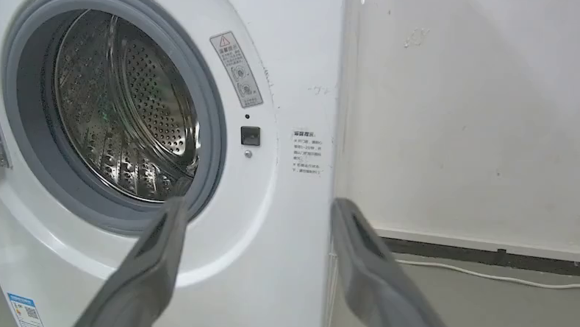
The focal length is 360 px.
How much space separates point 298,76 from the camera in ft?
1.180

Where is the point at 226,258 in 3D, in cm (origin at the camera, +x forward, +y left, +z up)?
(46.6, 8.4, -12.5)

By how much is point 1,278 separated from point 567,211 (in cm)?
121.3

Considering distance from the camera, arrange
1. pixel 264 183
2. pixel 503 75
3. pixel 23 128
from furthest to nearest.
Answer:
pixel 503 75 > pixel 23 128 > pixel 264 183

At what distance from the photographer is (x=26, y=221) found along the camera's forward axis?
1.752 ft

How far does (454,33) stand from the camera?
2.629ft

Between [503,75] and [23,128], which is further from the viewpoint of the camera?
[503,75]

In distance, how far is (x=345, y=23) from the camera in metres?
0.338

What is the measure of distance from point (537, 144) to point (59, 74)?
0.956 meters

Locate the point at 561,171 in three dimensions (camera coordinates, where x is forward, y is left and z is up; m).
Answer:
(0.858, -0.599, -0.020)

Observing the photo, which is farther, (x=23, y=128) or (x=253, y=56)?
(x=23, y=128)

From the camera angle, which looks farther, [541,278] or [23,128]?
[541,278]

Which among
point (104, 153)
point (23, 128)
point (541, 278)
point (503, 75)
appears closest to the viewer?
point (23, 128)

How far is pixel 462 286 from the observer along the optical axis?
896 millimetres

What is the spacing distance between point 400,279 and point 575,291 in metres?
1.060

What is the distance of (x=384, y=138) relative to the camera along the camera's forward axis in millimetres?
905

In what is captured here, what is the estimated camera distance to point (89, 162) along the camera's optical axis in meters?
0.582

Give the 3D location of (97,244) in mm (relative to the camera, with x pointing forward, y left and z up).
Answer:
(531, 303, -126)

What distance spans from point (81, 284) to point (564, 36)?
39.59 inches

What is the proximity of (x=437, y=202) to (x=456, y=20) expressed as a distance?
41.2 cm

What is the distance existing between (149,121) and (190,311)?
0.434 m

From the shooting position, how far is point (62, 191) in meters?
0.514

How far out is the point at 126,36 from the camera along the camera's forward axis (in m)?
0.651
